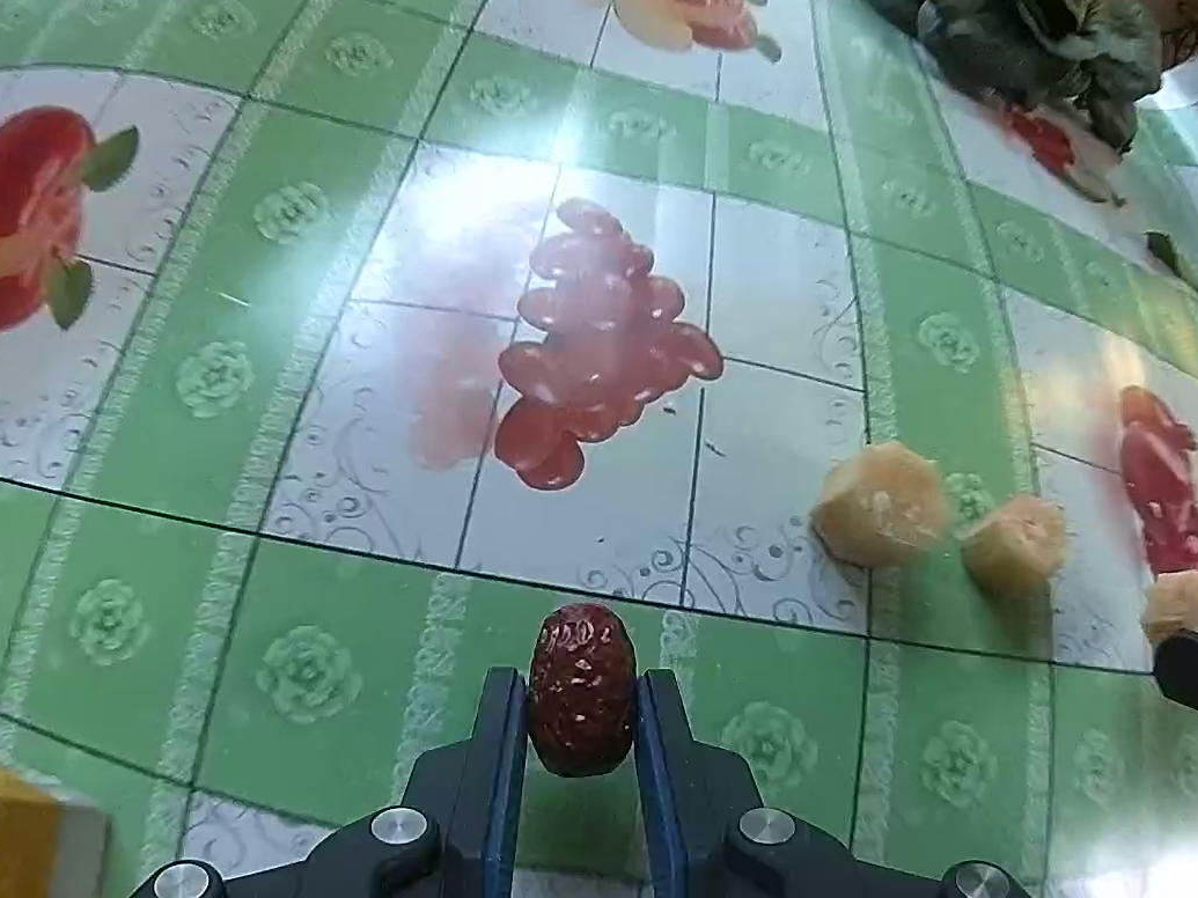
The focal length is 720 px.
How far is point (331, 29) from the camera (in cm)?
19.4
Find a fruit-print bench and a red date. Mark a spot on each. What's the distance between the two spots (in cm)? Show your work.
Fruit-print bench: at (354, 487), depth ~ 15.8 cm
Red date: at (582, 690), depth ~ 11.6 cm
Gap across the image ~ 6.3 cm
Depth gap = 15.8 - 11.6 = 4.2 cm
Total distance = sqrt(gap across the image**2 + depth gap**2) = sqrt(6.3**2 + 4.2**2) = 7.6 cm
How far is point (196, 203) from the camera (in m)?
0.175
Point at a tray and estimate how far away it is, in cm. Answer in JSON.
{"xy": [7, 811], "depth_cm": 8.5}
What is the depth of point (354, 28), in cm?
19.7
